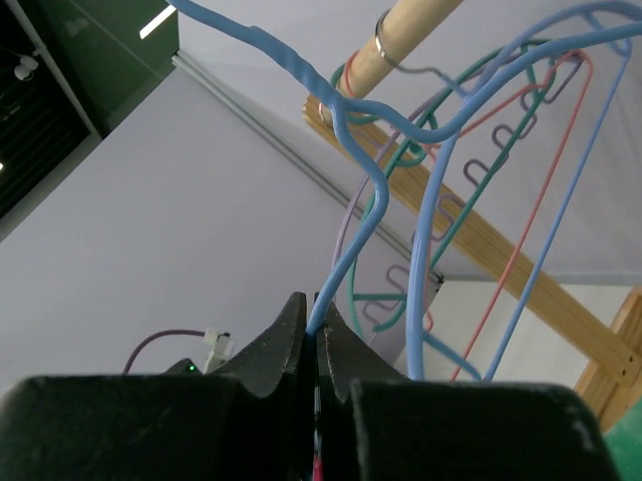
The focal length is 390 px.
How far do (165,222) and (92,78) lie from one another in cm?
198.2

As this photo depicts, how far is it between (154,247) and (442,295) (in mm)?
758

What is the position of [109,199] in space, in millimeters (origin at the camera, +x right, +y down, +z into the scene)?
(-502, -105, 928)

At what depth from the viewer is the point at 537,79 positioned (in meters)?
0.440

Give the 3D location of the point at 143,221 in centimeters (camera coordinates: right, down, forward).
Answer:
(-42.9, -5.3, 94.9)

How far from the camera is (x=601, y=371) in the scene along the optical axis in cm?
53.9

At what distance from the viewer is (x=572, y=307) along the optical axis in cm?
50.9

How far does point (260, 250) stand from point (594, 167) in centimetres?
74.1

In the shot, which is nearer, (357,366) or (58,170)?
(357,366)

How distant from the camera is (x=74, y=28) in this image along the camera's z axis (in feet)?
6.885

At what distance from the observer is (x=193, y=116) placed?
99.4 cm

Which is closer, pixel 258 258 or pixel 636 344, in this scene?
pixel 636 344

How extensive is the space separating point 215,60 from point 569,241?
847 mm

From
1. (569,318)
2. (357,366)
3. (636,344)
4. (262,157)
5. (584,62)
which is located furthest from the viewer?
(262,157)

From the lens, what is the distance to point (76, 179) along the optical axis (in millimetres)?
908

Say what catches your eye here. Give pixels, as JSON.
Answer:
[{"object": "pale blue hanger", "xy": [350, 257]}]

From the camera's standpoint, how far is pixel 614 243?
63.0cm

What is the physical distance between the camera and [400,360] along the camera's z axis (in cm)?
102.8
